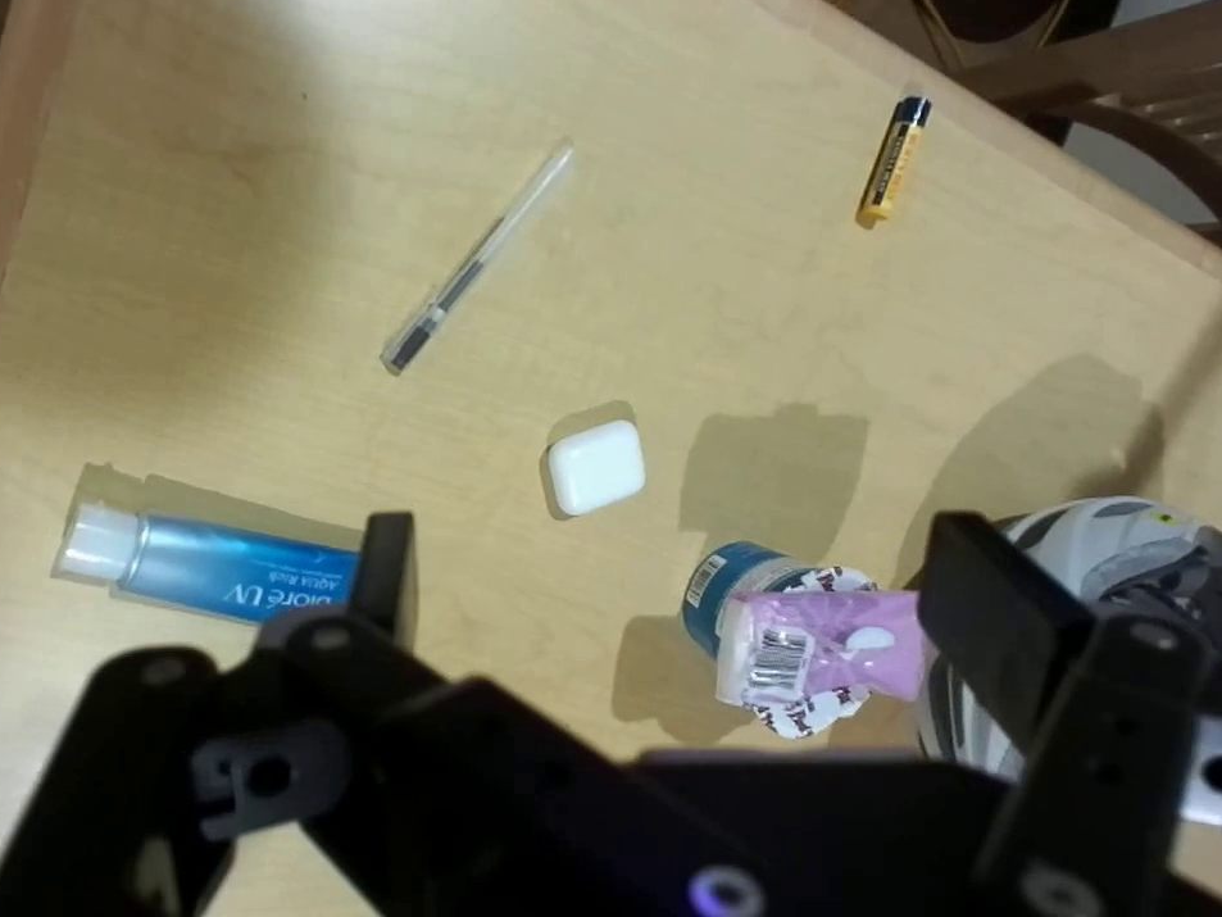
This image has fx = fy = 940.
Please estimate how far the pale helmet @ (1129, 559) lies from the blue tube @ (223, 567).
approx. 49.1 cm
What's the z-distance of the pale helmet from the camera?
approx. 53.0 cm
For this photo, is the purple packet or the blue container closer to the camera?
the purple packet
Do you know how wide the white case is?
approx. 5.5 cm
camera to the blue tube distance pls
approx. 43.6 cm
